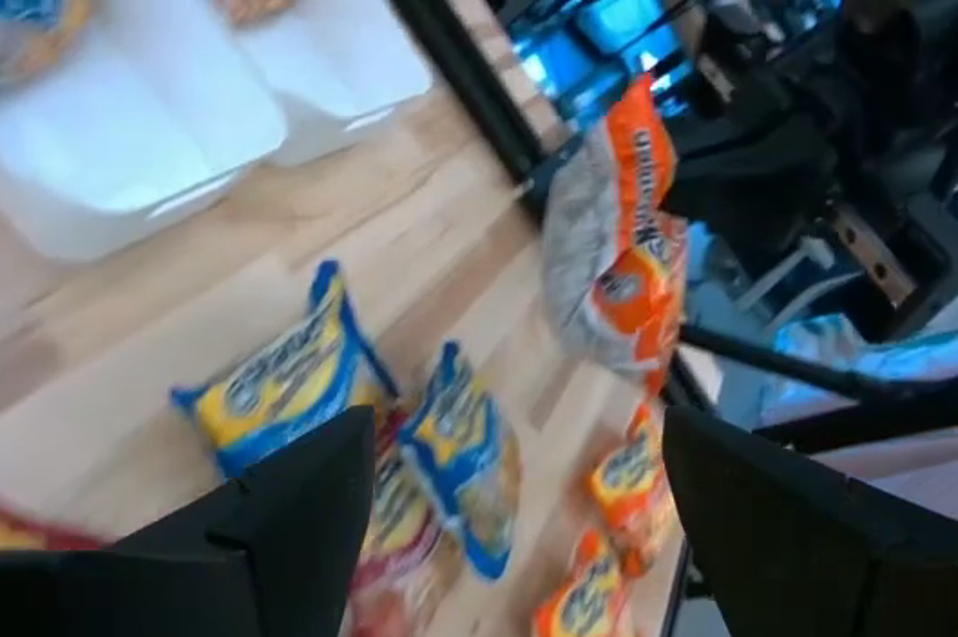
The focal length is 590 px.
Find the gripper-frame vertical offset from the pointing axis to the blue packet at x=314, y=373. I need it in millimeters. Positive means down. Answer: 84
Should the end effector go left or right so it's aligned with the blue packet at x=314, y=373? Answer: left
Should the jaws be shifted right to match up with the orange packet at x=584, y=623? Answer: yes
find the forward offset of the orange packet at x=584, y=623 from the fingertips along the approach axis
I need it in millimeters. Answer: 254
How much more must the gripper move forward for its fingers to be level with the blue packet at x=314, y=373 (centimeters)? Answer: 21.7
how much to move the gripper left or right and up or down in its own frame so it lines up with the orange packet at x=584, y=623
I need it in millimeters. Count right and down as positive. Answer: 80, 314
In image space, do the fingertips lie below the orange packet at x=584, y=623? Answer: no
